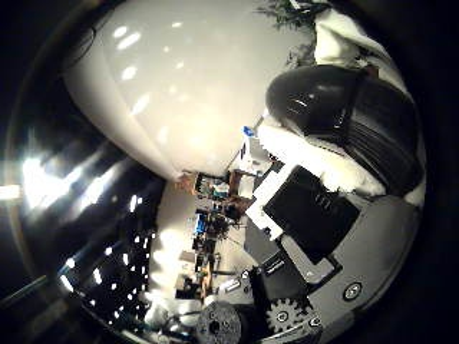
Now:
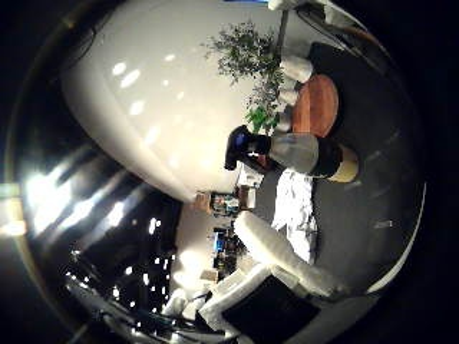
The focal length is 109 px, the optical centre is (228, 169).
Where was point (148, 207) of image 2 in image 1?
[130, 183]
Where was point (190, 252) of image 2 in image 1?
[170, 232]
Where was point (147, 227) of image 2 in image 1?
[127, 204]
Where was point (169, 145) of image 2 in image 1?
[157, 111]
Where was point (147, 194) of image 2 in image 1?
[129, 169]
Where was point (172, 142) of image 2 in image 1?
[161, 108]
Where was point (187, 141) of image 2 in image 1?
[179, 107]
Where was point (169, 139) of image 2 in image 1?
[158, 103]
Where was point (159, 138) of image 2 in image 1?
[146, 101]
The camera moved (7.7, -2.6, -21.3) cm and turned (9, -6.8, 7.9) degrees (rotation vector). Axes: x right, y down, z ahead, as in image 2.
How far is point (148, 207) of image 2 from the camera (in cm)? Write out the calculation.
Match in image 1: (130, 183)
Lens distortion: too large to triangulate
Estimated depth ≈ 357.4 cm
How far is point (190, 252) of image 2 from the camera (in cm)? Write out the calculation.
Match in image 1: (170, 232)
Lens distortion: too large to triangulate
Estimated depth ≈ 486.9 cm
